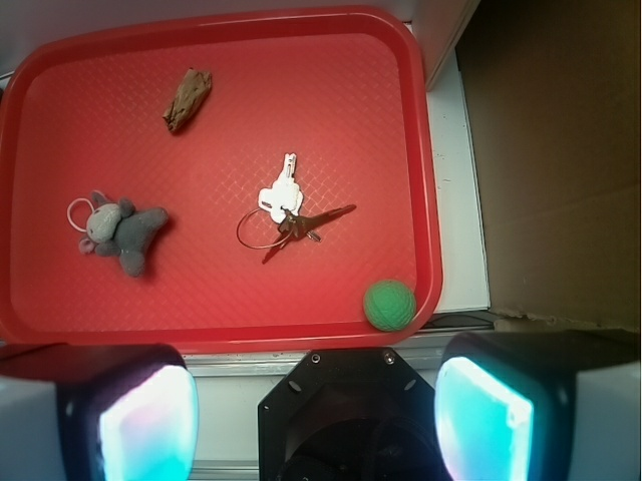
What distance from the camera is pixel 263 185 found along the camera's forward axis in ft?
0.995

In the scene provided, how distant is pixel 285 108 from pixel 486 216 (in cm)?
21.0

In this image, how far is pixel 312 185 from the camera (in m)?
0.302

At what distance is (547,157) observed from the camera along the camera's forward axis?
213 mm

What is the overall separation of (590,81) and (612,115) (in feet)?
0.085

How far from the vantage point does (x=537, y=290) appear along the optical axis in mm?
234

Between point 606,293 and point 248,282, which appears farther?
point 248,282

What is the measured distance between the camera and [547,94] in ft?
0.673

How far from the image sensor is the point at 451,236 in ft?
0.981

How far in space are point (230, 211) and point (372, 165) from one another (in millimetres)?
137

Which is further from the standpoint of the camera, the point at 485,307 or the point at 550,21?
the point at 485,307

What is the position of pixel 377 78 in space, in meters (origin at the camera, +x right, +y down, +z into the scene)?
(0.069, -0.160, 0.311)

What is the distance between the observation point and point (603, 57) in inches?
6.11

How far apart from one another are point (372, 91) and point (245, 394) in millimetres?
302

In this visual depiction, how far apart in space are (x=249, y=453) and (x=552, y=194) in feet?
1.032

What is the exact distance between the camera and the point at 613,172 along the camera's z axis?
0.161 m

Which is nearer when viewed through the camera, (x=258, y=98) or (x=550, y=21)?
(x=550, y=21)

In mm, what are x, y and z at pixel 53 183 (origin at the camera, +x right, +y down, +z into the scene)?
(-248, -61, 310)

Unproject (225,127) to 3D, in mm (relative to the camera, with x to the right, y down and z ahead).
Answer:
(-75, -111, 309)

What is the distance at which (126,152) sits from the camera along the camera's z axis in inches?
12.21

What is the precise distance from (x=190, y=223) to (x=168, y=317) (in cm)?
8.7
